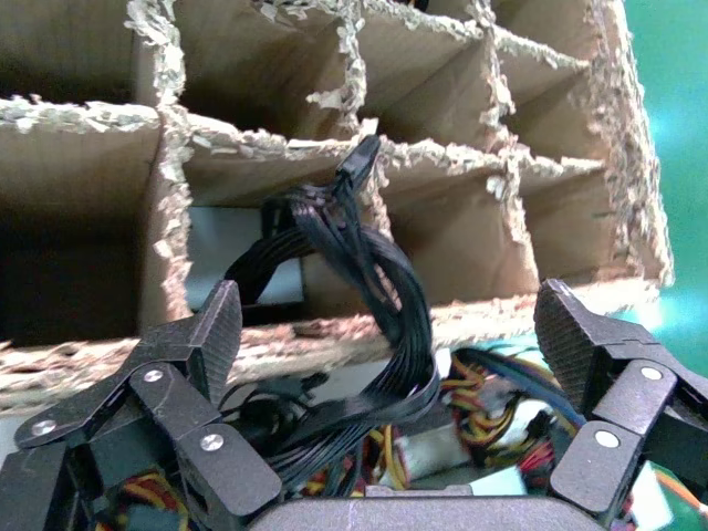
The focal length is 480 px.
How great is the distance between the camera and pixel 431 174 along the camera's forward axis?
271 mm

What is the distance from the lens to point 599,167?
1.039ft

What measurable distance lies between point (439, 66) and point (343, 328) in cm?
19.6

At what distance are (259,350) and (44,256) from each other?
27.1cm

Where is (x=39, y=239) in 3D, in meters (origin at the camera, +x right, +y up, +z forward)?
(-0.213, 0.018, 0.325)

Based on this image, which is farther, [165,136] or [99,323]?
[99,323]

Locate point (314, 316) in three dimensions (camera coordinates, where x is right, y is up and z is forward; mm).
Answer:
(-26, -33, 314)

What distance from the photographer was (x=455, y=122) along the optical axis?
31.0cm

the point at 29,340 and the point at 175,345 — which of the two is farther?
the point at 29,340

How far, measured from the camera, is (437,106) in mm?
325

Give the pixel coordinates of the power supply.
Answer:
[238, 260]

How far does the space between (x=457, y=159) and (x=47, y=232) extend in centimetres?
26.2

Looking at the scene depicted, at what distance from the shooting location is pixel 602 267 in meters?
0.327

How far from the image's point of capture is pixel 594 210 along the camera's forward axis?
1.080 ft

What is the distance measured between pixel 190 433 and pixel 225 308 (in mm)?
54

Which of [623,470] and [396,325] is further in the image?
[396,325]

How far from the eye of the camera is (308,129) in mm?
279

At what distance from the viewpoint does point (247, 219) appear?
1.018 ft
